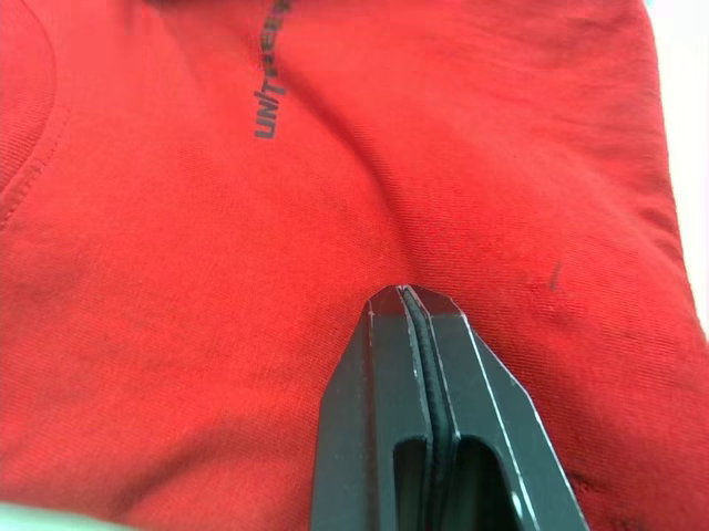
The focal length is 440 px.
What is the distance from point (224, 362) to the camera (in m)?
0.090

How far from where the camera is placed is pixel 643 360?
3.10 inches

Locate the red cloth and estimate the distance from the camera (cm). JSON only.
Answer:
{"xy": [331, 199], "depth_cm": 11.0}

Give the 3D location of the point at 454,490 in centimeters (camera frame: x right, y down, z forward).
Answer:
(1.4, 3.2, 6.0)

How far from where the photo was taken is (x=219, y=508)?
7.7 centimetres

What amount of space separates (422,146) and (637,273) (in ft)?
0.181

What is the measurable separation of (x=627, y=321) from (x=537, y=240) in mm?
23

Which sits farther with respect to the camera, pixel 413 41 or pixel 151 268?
pixel 413 41

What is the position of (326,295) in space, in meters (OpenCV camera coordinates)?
(-0.006, 0.007, 0.099)

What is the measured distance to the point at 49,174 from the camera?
102 millimetres

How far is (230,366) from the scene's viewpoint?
8.9cm

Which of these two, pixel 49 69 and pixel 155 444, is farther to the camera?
pixel 49 69

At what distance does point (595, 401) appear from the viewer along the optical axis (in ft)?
0.248

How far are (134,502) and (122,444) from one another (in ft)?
0.034

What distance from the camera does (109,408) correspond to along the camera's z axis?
83 mm

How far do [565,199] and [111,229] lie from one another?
104mm

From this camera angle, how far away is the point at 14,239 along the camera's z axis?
0.306ft
